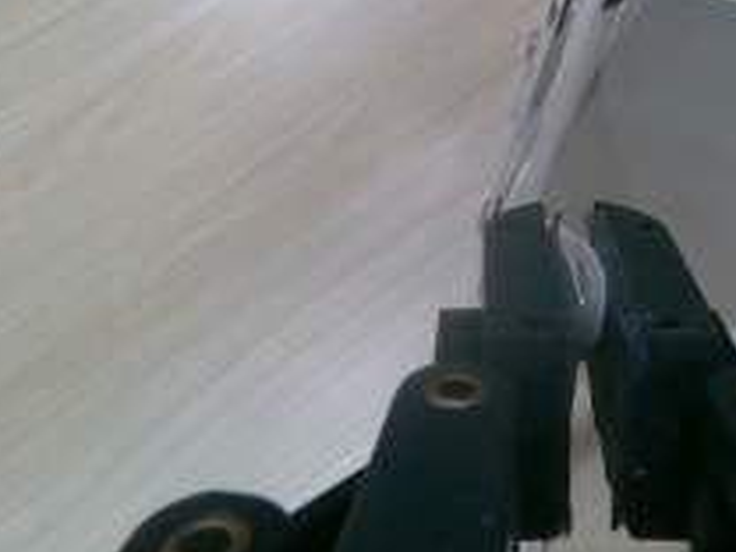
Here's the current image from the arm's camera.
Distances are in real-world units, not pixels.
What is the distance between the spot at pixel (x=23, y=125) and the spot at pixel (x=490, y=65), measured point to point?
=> Estimated: 19.5 centimetres.
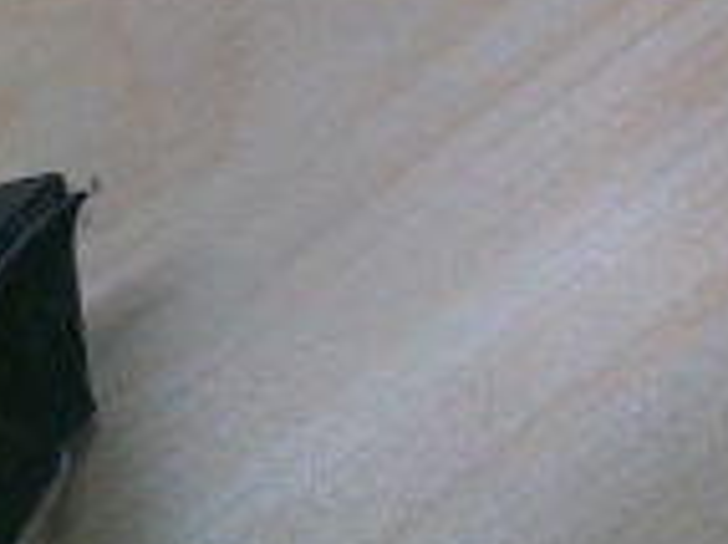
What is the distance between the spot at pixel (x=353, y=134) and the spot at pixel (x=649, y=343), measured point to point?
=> Estimated: 3.7 centimetres.
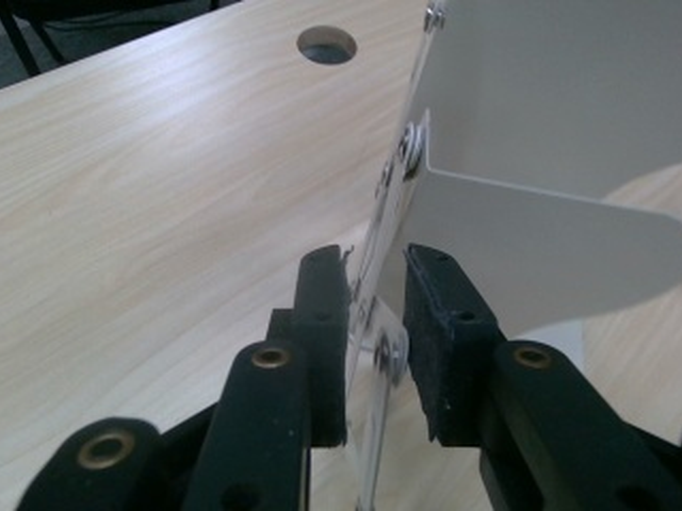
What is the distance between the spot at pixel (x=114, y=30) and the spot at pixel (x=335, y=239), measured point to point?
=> Estimated: 132.0 centimetres.
